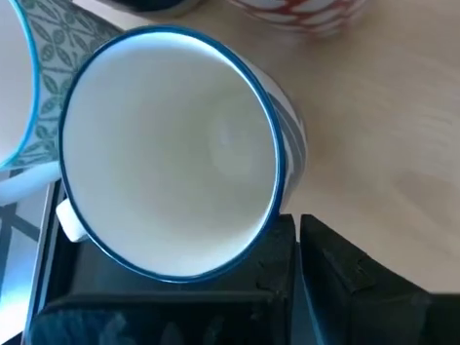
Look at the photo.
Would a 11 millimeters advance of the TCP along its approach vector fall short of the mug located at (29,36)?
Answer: yes
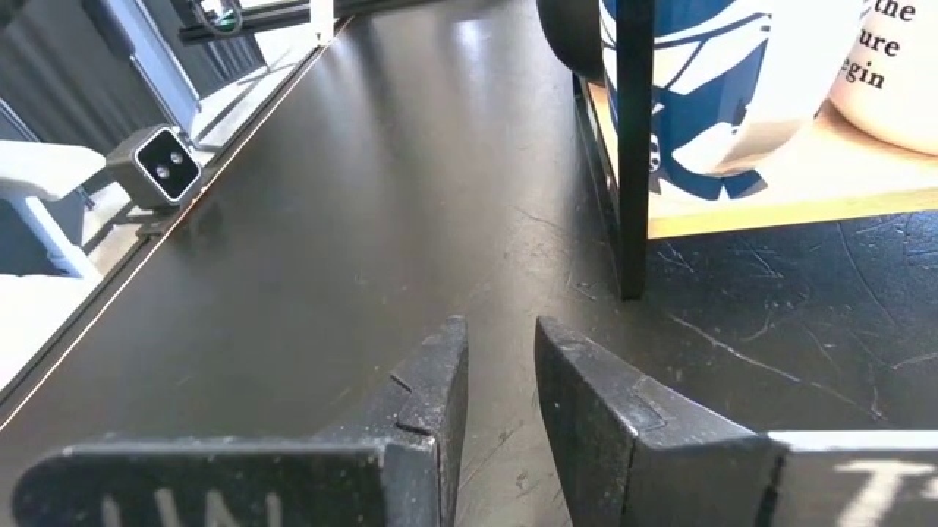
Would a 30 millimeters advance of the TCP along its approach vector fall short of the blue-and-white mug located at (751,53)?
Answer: yes
